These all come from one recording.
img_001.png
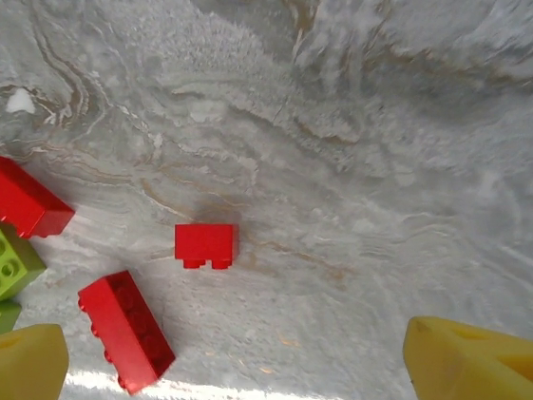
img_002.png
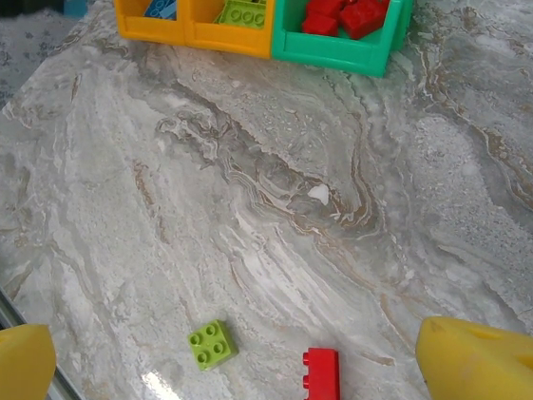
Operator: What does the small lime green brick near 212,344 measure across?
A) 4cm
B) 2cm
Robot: A) 4cm
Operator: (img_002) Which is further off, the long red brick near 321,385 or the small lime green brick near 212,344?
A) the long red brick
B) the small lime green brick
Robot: B) the small lime green brick
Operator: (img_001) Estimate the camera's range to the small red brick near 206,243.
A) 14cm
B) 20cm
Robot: B) 20cm
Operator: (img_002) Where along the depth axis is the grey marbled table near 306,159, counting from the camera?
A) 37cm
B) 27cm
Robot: A) 37cm
